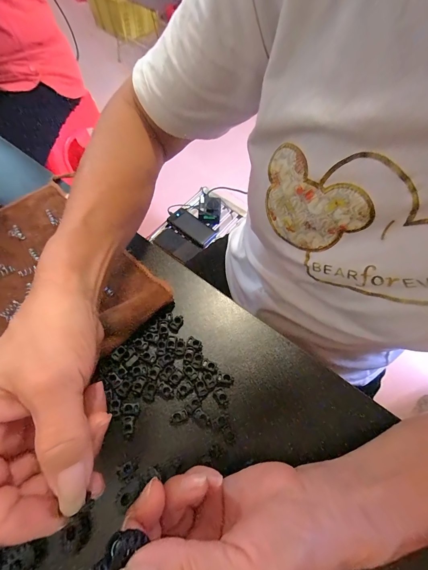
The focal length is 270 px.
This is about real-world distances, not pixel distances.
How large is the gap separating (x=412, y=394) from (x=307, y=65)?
1141 millimetres

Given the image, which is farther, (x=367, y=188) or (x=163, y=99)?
(x=163, y=99)

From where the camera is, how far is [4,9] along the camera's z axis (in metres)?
0.639

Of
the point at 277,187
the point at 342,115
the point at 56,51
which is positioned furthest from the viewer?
the point at 56,51

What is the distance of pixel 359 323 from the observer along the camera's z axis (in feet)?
0.870

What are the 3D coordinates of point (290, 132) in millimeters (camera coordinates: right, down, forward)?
(61, -122, 214)

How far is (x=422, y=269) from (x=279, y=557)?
200mm

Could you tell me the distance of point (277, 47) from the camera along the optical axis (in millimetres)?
192

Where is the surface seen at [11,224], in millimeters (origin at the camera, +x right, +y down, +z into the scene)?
(-231, -69, 308)

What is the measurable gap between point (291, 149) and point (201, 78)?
98 millimetres

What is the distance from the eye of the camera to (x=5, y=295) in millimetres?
273

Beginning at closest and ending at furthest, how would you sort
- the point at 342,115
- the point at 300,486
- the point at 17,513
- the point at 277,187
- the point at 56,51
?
the point at 17,513 < the point at 300,486 < the point at 342,115 < the point at 277,187 < the point at 56,51

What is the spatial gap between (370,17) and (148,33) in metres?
2.451

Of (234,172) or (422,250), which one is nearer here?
(422,250)

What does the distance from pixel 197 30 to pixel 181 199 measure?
743 mm

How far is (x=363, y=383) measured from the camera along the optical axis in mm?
417

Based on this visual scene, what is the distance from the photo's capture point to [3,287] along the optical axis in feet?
0.907

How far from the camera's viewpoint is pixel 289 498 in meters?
0.153

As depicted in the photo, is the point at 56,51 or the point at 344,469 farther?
the point at 56,51

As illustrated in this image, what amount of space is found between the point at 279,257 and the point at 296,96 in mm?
143

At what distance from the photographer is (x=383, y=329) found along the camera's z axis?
9.70 inches

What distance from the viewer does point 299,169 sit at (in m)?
0.221

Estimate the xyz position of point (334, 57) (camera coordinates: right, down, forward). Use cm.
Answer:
(8.0, -15.2, 17.9)
